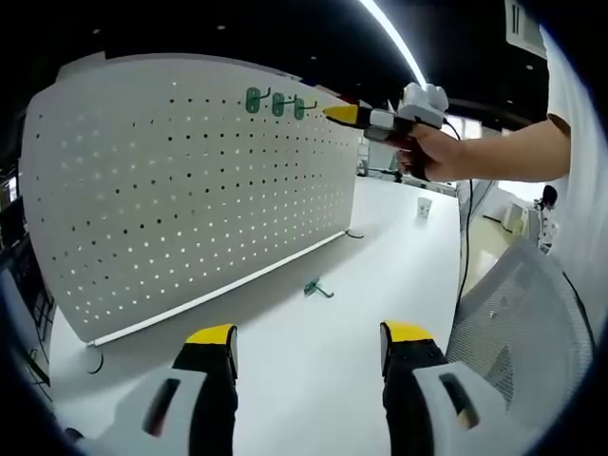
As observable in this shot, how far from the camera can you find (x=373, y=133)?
26.8 cm

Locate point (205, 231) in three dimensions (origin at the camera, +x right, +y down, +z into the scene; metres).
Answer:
(-0.151, -0.002, 0.271)

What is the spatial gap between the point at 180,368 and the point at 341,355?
0.717 feet

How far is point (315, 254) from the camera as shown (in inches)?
18.64

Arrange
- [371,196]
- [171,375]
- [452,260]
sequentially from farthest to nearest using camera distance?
[371,196]
[452,260]
[171,375]

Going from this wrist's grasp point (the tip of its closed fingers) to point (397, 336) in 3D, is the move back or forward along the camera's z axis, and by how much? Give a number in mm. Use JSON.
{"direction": "back", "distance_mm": 35}

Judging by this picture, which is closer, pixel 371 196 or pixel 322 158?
pixel 322 158

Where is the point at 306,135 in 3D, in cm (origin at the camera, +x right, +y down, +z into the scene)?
(-0.2, -19.2, 36.4)

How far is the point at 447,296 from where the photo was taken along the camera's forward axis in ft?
1.045

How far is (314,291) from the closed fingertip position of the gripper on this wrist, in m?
0.230

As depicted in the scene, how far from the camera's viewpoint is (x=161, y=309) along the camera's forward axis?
23.5cm

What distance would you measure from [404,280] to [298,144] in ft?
1.137

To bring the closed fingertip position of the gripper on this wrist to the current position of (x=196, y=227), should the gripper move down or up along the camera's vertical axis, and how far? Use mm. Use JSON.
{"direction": "up", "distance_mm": 58}

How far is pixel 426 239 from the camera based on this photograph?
0.576 metres

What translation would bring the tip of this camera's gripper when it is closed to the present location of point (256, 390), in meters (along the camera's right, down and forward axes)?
(-0.054, 0.128, 0.045)

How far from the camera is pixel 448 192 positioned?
2933 mm

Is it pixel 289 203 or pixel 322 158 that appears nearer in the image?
pixel 289 203

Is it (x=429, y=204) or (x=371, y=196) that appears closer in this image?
(x=429, y=204)

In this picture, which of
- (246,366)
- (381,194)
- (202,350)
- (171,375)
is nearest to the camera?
(171,375)

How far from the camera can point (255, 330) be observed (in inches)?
10.13

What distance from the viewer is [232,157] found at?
26.8 cm

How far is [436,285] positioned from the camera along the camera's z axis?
0.356 meters

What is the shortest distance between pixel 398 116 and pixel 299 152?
0.199 m

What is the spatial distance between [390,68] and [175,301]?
4.385 meters

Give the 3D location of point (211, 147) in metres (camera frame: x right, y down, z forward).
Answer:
(-0.132, -0.117, 0.237)

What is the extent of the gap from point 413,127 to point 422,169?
0.248 ft

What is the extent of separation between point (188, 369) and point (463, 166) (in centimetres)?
35.3
